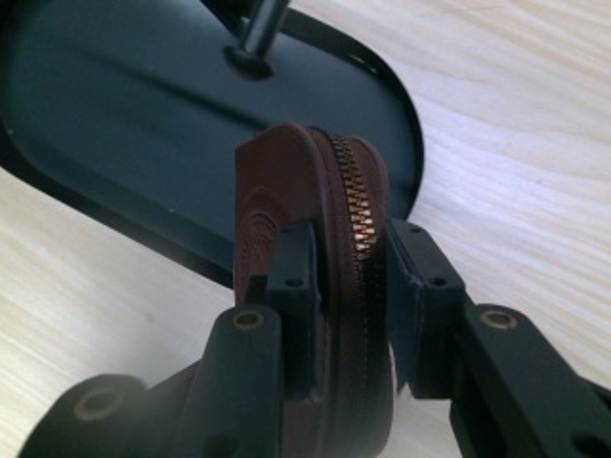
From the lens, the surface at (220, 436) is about 0.048 m away.
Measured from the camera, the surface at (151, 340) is 0.273 m away.
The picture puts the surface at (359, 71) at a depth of 0.240 m.
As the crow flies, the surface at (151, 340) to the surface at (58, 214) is 0.106 m.
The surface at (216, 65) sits 0.255 m from the camera.
